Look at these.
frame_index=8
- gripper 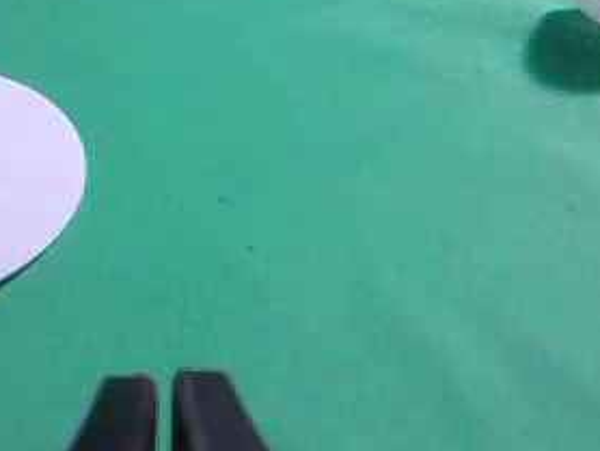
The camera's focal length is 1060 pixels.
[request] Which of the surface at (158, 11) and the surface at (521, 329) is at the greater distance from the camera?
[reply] the surface at (158, 11)
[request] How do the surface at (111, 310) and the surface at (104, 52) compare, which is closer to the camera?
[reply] the surface at (111, 310)
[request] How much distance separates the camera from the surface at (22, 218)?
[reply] about 32.1 cm
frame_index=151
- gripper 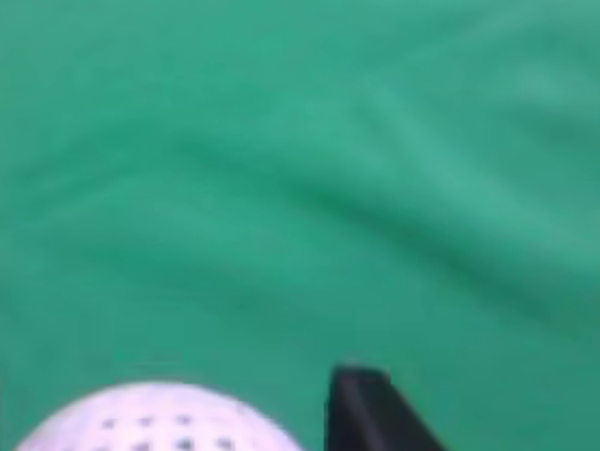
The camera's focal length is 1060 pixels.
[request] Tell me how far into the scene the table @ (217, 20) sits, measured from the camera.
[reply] about 26.7 cm
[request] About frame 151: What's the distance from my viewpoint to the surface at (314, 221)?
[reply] about 27.0 cm
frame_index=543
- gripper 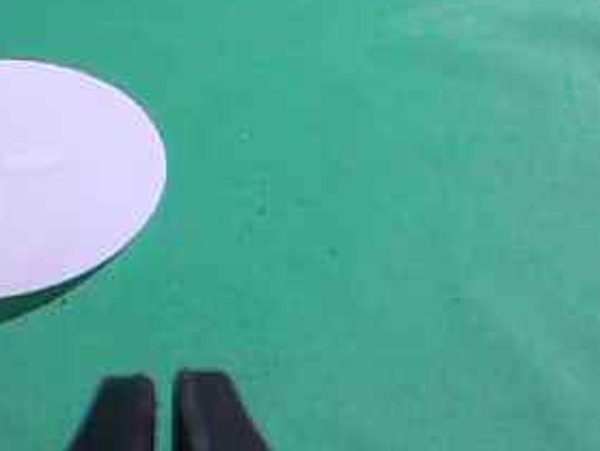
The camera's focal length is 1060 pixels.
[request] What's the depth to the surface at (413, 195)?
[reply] about 33.2 cm
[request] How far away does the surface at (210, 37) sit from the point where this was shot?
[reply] about 40.5 cm
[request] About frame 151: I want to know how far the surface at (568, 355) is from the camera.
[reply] about 27.0 cm
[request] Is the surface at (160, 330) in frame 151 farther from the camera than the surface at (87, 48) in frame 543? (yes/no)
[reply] no
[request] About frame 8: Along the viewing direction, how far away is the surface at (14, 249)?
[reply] about 31.2 cm
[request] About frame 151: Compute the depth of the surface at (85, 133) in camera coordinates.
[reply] about 27.1 cm
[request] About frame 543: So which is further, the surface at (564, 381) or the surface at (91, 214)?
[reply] the surface at (91, 214)
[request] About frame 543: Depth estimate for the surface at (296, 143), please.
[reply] about 35.4 cm
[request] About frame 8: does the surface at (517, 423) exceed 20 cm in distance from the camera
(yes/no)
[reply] yes
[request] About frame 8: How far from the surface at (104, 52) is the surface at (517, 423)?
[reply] about 21.0 cm
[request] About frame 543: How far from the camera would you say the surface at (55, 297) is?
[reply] about 30.8 cm
